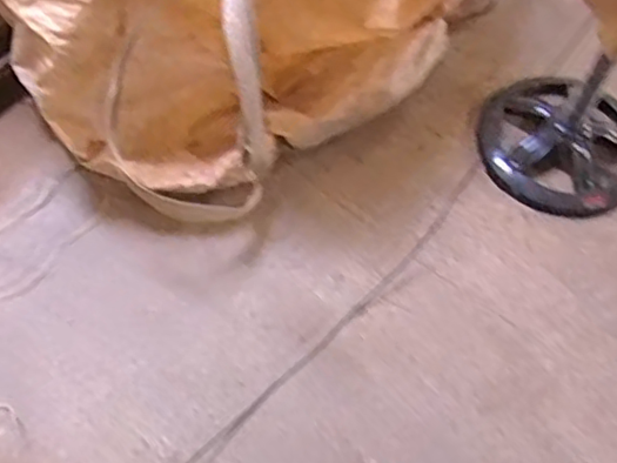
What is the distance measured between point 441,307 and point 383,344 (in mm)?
151

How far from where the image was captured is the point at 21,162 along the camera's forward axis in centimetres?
165.9

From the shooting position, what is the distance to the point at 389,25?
1.53 metres

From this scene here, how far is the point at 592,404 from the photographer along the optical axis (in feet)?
4.67

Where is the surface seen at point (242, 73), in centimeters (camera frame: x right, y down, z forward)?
(-9.9, -23.9, 106.8)

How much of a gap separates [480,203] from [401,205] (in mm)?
195

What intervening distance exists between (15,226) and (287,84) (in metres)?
0.70

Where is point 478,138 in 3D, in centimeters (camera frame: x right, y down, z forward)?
(41.6, -22.8, 171.7)

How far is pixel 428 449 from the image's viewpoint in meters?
1.38

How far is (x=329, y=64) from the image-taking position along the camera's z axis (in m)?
1.66

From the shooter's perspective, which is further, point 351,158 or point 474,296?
point 351,158

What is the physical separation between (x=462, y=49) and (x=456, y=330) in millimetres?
758

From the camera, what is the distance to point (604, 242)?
63.64 inches

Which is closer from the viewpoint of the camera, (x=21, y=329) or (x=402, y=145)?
(x=21, y=329)

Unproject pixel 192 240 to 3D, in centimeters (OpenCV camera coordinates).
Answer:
(-25.7, 2.0, 155.6)

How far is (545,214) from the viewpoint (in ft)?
5.39

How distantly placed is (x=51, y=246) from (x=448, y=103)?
1.01 metres

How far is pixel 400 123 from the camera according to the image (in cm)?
175.6

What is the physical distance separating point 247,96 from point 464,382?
74.7 cm

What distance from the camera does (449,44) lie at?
1.82m
